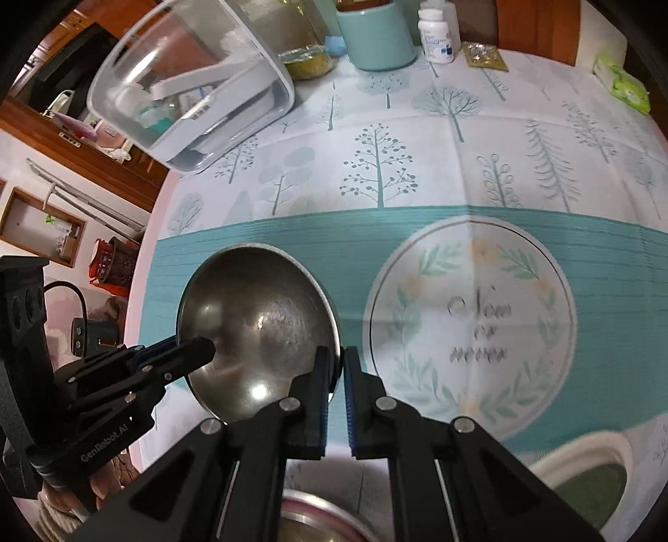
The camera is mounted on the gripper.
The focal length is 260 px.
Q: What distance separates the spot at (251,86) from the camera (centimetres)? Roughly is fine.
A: The camera is 26 cm from the spot at (251,86).
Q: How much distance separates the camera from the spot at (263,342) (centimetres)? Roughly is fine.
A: Looks like 16 cm.
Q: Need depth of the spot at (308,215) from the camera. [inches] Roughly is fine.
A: About 11 in from the camera.
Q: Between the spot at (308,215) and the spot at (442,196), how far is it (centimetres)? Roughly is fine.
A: It's about 14 cm.
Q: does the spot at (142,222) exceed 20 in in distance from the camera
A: Yes
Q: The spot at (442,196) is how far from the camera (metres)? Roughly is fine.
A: Its depth is about 0.22 m.
